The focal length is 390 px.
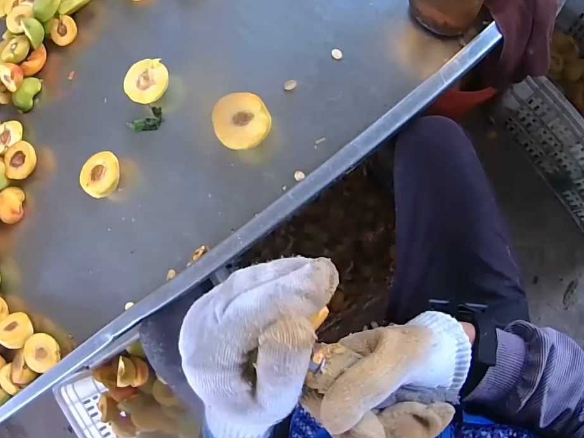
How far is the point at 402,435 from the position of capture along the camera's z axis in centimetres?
20.2

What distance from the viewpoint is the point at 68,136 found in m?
0.536

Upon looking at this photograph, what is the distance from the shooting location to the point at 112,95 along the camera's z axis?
522mm

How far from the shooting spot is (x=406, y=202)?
1.408ft

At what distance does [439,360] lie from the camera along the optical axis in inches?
8.68

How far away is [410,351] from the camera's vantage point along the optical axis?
21.2cm

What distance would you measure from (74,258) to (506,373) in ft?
1.852

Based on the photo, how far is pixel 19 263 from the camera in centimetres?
54.5

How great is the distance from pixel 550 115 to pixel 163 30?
0.730 meters

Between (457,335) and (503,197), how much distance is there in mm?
717

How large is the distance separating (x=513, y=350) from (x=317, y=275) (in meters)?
0.190

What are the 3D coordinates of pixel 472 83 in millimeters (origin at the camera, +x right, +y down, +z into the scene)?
(380, -265, 694)

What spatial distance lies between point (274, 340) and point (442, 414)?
5.21 inches

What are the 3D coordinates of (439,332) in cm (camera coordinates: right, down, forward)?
(10.0, 7.4, 23.6)

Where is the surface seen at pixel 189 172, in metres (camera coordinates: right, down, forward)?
(-0.135, -0.061, 0.494)

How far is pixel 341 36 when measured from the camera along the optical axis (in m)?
0.476

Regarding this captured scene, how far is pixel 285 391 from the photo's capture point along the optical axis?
0.598 ft

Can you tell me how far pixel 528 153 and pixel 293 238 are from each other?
0.607m
